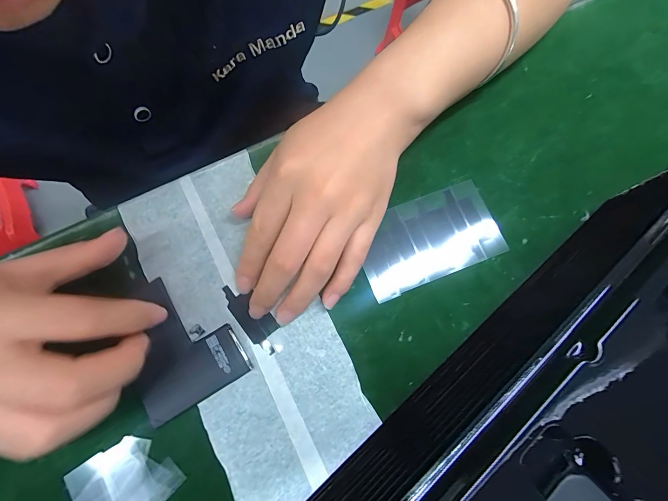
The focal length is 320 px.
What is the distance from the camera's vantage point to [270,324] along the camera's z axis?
0.198m

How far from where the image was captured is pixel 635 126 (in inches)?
10.55

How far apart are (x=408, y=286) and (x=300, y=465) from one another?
0.396 feet

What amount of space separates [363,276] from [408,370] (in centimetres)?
6.3

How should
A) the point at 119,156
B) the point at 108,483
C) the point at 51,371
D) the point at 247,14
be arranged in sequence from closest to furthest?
the point at 51,371
the point at 108,483
the point at 247,14
the point at 119,156

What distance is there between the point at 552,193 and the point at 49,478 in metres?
0.351

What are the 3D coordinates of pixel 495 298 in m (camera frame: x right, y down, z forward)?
(0.104, 0.031, 0.205)

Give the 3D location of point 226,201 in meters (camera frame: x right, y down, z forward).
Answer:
(-0.073, -0.034, 0.217)

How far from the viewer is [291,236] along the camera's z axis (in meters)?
0.169

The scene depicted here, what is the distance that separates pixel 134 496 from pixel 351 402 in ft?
0.415

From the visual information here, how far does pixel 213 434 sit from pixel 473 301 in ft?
0.574

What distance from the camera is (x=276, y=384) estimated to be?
0.620 ft

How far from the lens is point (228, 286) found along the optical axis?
0.666 feet

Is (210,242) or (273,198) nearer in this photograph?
(273,198)

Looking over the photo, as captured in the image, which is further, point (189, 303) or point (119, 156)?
point (119, 156)

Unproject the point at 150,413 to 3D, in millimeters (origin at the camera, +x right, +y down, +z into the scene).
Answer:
(-103, 92, 179)

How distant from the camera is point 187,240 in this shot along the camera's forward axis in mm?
210

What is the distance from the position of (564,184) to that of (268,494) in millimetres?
270

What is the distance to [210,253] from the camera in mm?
208

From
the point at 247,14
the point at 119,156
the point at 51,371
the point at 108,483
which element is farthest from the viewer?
the point at 119,156

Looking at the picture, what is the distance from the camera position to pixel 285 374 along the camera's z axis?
7.49 inches

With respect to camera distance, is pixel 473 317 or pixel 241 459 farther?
pixel 473 317

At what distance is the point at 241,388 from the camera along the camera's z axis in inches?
7.39
